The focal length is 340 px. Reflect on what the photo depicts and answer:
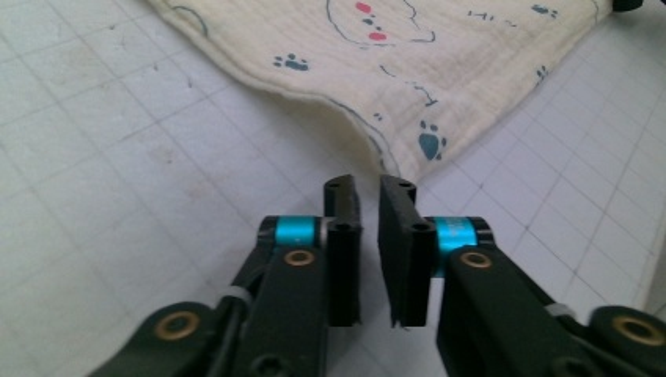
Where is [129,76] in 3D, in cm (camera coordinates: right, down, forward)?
(-7.4, -4.1, 12.3)

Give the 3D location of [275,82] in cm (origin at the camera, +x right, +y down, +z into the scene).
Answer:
(-2.3, -4.2, 13.5)

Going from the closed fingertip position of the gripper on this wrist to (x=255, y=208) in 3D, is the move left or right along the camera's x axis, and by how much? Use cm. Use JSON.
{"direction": "left", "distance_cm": 3.5}

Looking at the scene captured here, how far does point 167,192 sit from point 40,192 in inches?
1.34

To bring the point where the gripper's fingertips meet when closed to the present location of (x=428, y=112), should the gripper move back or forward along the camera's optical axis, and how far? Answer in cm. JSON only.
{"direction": "forward", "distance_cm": 3.1}

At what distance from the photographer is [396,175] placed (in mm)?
110

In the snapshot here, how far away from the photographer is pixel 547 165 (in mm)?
155

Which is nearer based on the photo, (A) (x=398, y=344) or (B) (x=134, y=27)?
(A) (x=398, y=344)

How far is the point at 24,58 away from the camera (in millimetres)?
116

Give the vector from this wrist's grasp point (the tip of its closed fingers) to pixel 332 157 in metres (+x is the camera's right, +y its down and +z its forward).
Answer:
(-0.010, -0.019, 0.015)

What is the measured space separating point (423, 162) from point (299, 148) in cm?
4.9

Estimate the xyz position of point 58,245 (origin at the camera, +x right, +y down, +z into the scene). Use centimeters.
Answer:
(-7.6, 1.6, 9.3)

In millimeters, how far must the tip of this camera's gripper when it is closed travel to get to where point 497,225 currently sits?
58

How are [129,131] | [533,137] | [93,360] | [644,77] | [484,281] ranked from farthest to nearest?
[644,77] → [533,137] → [129,131] → [93,360] → [484,281]

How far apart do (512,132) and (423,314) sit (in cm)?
11.8

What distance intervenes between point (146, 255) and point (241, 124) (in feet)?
0.179

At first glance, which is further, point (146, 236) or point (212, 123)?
point (212, 123)

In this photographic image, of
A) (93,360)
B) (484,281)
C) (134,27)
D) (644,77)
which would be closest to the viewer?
(484,281)

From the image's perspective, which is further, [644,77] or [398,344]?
[644,77]

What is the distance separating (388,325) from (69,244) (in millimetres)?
95

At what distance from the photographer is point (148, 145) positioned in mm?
113

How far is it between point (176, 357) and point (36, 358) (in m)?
0.060

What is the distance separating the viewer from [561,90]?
185mm

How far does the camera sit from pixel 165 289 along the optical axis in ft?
0.311

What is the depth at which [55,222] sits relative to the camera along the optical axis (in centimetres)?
9.6

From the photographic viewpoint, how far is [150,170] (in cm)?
10.9

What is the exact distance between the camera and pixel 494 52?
7.29 inches
